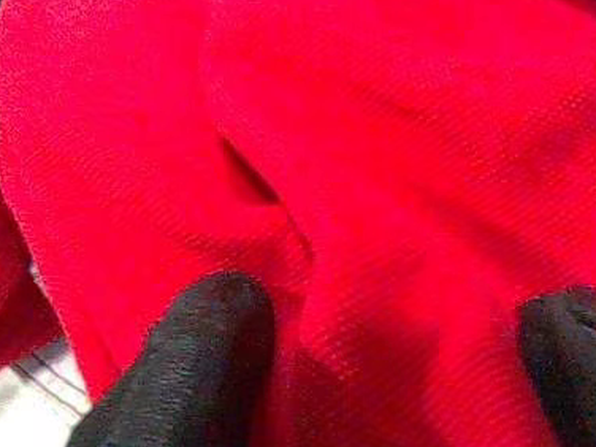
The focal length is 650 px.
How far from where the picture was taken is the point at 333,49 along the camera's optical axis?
0.111m

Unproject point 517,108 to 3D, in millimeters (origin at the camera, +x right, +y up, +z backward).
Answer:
(37, 19, -107)

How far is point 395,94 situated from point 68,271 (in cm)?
6.9

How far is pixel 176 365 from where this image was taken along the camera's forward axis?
0.236ft

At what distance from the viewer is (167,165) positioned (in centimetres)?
11.4

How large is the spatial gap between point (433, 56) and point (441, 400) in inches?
2.35

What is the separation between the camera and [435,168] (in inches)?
4.17

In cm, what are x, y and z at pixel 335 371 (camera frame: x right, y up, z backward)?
(0.5, -2.0, -8.8)

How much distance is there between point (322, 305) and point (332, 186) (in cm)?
2.0

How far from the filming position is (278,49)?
111mm

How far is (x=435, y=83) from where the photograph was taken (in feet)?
0.354

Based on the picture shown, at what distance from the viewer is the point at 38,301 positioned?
182 millimetres

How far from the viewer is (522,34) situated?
118mm

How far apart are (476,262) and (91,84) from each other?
0.077m

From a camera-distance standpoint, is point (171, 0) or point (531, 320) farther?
point (171, 0)

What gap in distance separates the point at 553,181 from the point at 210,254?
5.9cm

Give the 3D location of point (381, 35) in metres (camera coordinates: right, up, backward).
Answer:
(0.015, 0.033, -0.114)

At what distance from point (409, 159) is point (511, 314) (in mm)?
30

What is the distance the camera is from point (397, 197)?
0.341 ft

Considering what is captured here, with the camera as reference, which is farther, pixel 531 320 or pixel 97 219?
pixel 97 219

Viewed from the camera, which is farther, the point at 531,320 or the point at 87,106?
the point at 87,106
